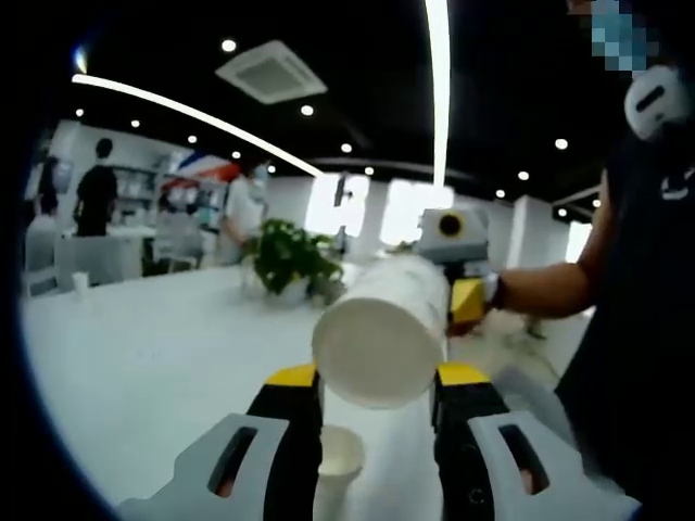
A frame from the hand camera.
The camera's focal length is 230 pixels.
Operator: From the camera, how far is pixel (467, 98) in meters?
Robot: About 2.06m from the camera.
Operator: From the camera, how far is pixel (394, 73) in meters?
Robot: About 1.89m from the camera.
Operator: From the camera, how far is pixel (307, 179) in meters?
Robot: About 6.00m from the camera.
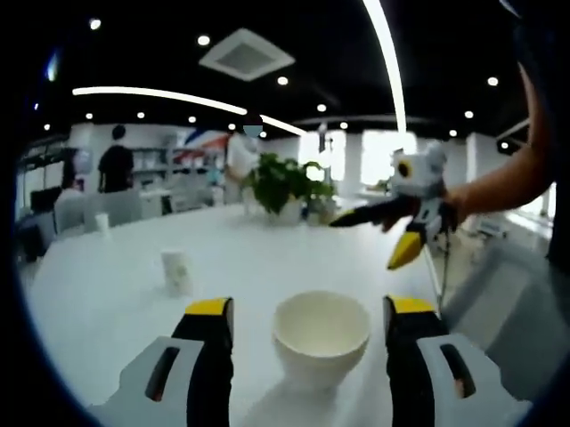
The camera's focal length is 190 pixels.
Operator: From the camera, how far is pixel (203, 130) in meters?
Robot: About 4.77m from the camera.
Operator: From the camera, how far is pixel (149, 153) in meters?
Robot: About 3.36m from the camera.
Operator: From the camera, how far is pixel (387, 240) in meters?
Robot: About 0.65m from the camera.
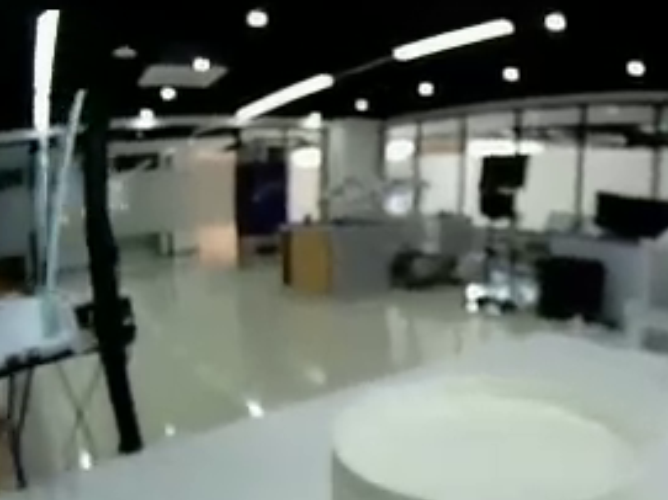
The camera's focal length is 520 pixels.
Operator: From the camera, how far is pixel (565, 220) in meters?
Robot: About 5.46m from the camera.
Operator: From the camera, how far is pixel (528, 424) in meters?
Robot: About 0.08m from the camera.
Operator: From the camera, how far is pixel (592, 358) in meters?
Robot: About 0.81m from the camera.
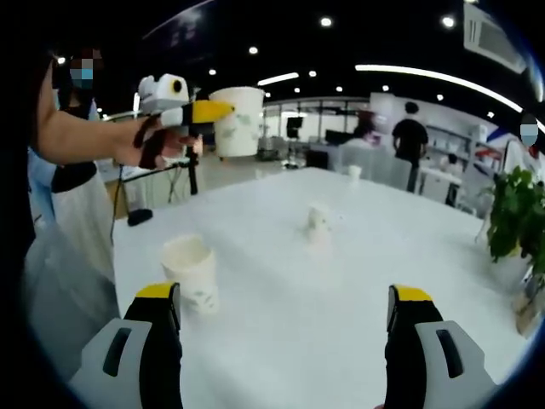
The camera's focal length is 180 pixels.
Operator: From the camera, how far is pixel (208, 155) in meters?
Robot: About 6.18m from the camera.
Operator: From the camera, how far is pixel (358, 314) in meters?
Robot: About 0.22m from the camera.
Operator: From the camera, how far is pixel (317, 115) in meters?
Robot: About 5.55m from the camera.
